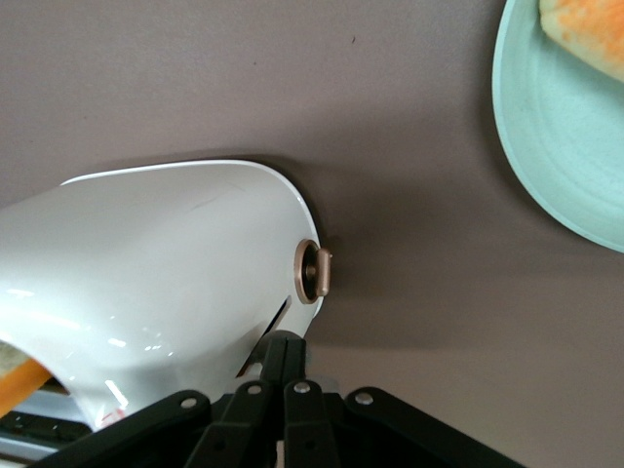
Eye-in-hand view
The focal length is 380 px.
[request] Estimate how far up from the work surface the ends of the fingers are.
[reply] 12.2 centimetres
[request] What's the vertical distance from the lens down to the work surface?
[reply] 22.9 centimetres
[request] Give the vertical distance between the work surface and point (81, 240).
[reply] 12.7 centimetres
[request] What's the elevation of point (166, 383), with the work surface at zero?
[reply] 15.4 centimetres
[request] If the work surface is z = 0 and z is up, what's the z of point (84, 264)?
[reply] 14.0 centimetres
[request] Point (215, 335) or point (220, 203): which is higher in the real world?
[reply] Point (215, 335)
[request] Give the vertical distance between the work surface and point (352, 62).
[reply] 0.0 centimetres
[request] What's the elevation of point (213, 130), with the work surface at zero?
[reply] 0.0 centimetres
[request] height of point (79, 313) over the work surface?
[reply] 15.6 centimetres
